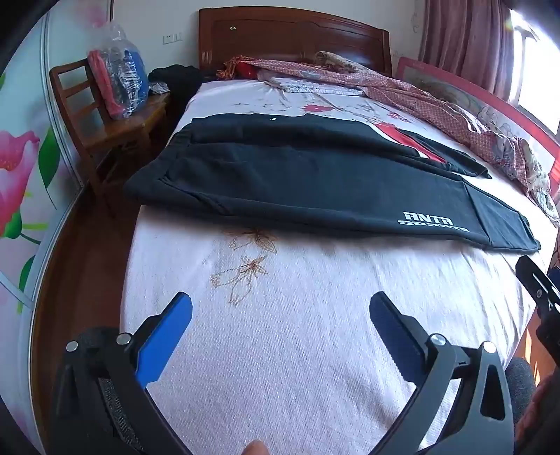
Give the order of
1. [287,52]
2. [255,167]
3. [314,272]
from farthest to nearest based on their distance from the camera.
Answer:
[287,52] > [255,167] > [314,272]

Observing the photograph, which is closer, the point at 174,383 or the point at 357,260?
the point at 174,383

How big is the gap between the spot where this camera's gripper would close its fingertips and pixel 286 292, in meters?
0.046

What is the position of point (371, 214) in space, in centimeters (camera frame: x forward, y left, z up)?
(23.8, -10.7, 2.5)

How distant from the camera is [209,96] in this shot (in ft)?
2.238

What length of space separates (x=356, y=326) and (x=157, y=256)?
192 mm

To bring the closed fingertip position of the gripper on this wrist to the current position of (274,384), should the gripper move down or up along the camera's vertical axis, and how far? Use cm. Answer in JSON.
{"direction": "down", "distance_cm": 6.9}

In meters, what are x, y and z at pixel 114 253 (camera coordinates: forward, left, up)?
(0.788, 0.767, -0.084)

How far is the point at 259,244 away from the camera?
0.207 m

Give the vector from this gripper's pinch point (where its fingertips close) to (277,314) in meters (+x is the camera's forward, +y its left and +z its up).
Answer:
(0.031, 0.001, -0.027)

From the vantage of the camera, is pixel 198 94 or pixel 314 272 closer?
pixel 314 272

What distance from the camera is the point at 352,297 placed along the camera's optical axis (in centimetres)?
17.4

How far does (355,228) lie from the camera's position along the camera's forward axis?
0.205 metres

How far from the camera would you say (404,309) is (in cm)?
16.6

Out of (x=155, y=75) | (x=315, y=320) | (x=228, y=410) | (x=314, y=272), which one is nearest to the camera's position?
(x=228, y=410)

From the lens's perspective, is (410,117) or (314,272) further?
(410,117)

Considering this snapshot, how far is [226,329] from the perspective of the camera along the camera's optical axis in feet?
0.492

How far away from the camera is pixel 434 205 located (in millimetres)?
267

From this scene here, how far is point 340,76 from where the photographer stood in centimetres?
92.4

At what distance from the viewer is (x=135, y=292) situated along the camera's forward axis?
0.524 feet

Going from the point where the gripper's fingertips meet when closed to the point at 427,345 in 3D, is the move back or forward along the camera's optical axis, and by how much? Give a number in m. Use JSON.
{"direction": "back", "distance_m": 0.070}

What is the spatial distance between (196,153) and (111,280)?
78.9cm

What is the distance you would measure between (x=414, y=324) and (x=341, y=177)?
0.245 metres

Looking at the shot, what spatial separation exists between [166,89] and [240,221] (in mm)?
1406

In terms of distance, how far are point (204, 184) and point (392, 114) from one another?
32.05 inches

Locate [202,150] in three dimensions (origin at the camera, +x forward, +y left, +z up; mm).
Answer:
(290, 116, 127)

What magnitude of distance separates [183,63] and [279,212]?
5.829 ft
